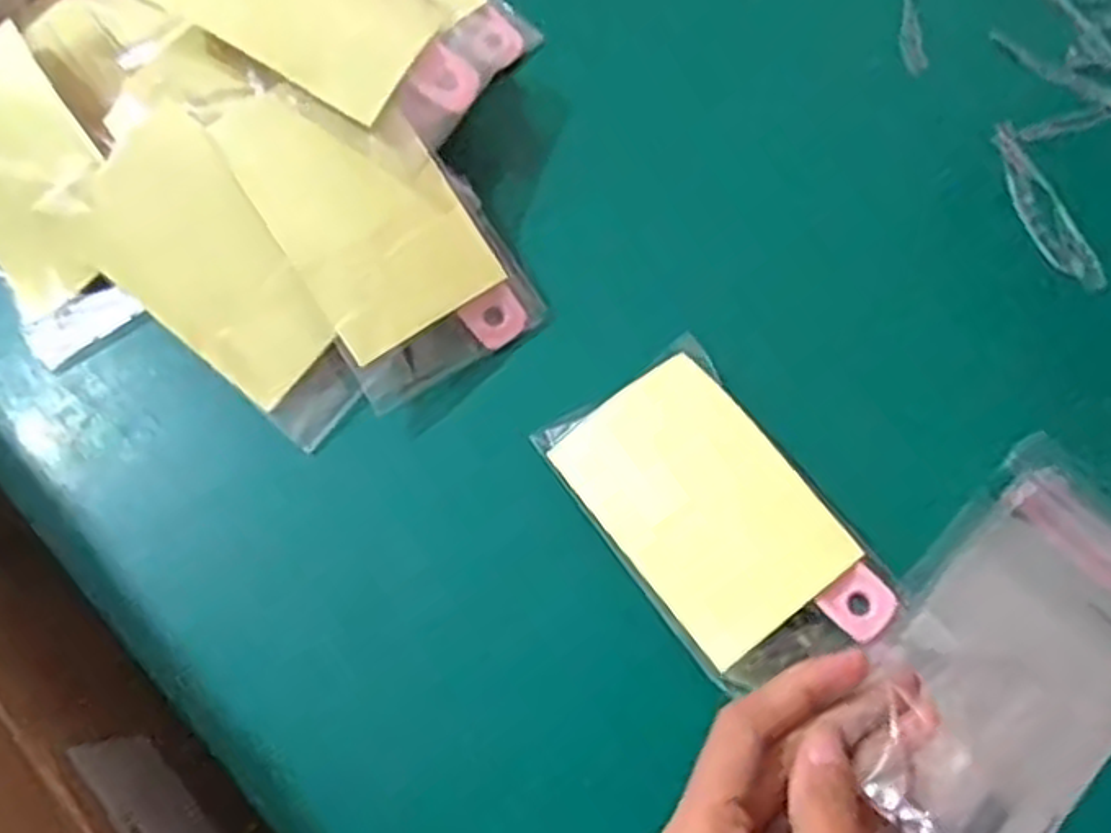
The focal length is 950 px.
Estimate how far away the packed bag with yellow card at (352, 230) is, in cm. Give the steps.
Endpoints: (208, 126), (532, 324)
True size ≈ 13.1 cm
Size in the image = sqrt((532 - 208)^2 + (324 - 126)^2) = 380 px
Distance = focal length * true size / size in the image = 950 * 13.1 / 380 = 32.8 cm
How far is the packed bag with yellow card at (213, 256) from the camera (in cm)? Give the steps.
Endpoints: (109, 155), (356, 403)
True size ≈ 11.9 cm
Size in the image = sqrt((356 - 109)^2 + (403 - 155)^2) = 350 px
Distance = focal length * true size / size in the image = 950 * 11.9 / 350 = 32.3 cm
